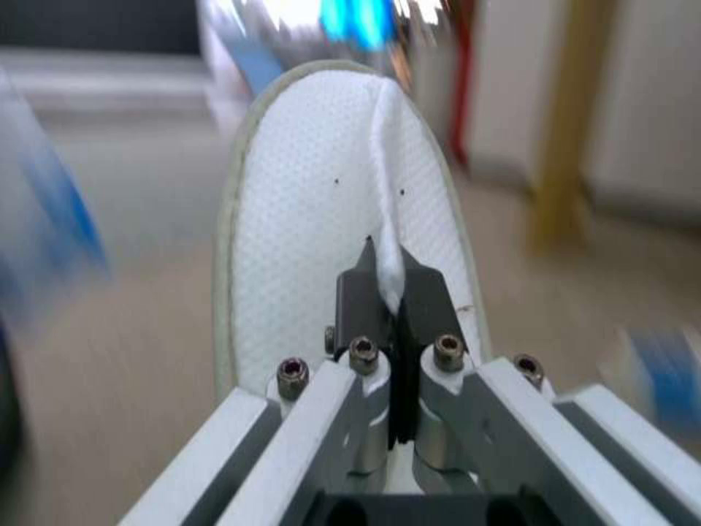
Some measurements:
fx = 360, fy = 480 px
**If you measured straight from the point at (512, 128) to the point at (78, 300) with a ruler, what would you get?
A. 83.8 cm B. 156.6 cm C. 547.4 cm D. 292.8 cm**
B. 156.6 cm

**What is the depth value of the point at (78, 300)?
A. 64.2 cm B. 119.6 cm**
A. 64.2 cm

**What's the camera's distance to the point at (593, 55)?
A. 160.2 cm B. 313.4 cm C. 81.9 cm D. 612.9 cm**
C. 81.9 cm

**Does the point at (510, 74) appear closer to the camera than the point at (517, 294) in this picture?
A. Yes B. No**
B. No

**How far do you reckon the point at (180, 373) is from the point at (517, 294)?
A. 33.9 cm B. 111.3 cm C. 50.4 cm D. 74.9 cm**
D. 74.9 cm

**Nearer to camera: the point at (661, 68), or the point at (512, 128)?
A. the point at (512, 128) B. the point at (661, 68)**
B. the point at (661, 68)

